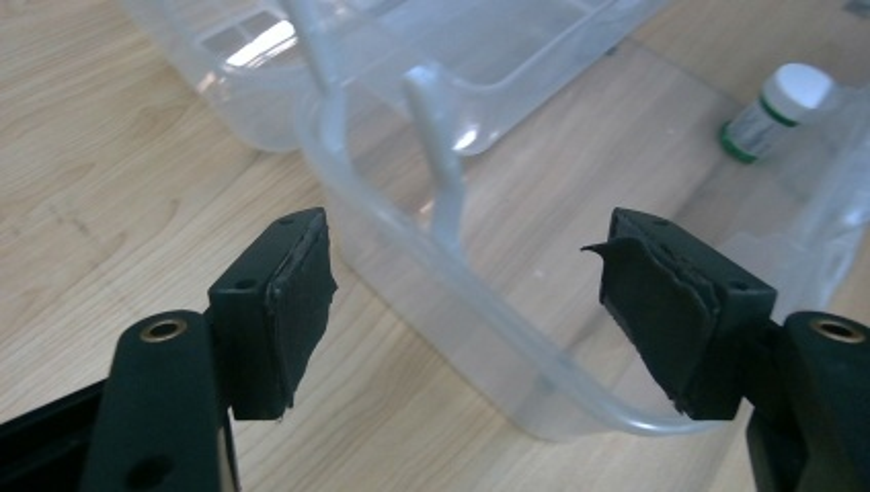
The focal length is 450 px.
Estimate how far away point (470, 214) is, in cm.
27.6
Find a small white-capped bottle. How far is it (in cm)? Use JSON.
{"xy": [799, 87], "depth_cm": 27.1}
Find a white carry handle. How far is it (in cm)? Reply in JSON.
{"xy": [427, 101], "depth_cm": 12.2}
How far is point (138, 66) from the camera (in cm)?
31.3
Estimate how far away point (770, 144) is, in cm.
29.8
